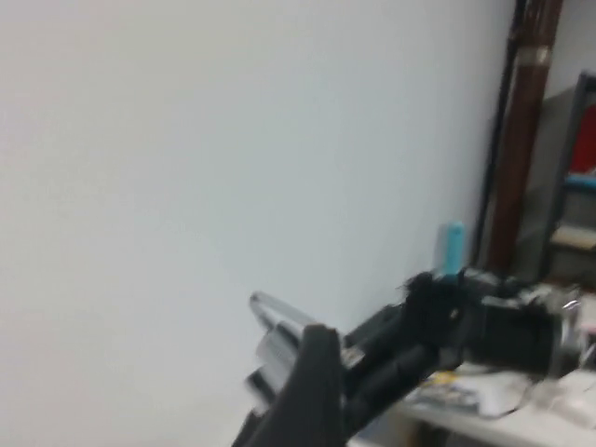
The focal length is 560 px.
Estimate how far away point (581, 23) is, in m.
2.57
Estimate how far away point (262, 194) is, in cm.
94.0
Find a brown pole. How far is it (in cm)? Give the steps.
Position in the image: (541, 20)
Endpoints: (504, 131), (534, 137)
Apparent span = √((534 - 504)² + (137 - 131)²) = 31 px
Actual span ≈ 14.0 cm
Depth = focal length · actual span / apparent span = 560 · 14.0 / 31 = 252.9 cm
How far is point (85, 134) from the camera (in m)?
0.60
